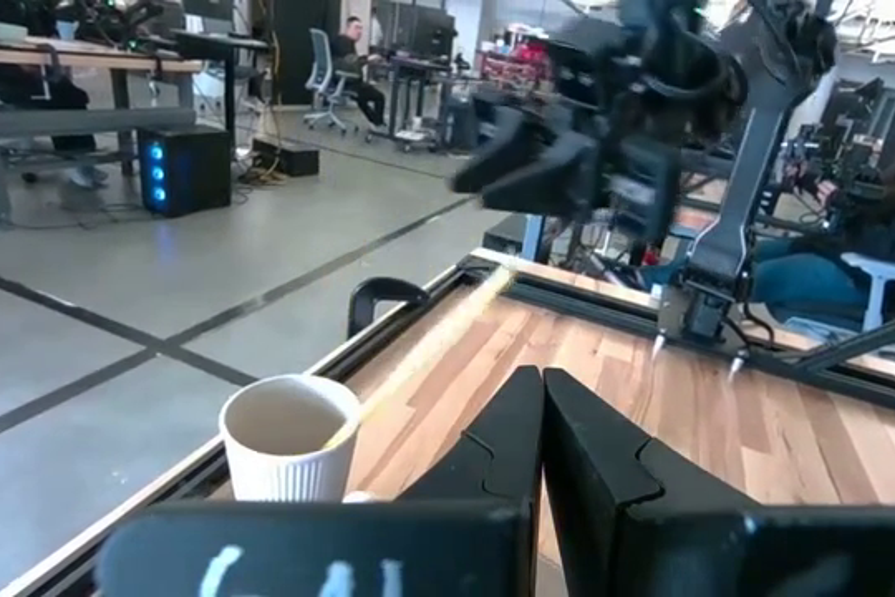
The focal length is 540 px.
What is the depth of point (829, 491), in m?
0.540
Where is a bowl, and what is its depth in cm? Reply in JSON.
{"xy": [7, 32], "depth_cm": 248.4}
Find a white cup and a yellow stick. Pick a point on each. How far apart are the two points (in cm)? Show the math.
White cup: pixel (284, 415), depth ≈ 37.2 cm
Yellow stick: pixel (426, 354), depth ≈ 64.8 cm
Difference across the image ≈ 6.4 cm
Depth difference = 64.8 − 37.2 = 27.6 cm
Distance = √(difference across the image² + depth difference²) = √(6.4² + 27.6²) = 28.3 cm
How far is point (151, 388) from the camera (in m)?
1.777
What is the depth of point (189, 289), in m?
2.464
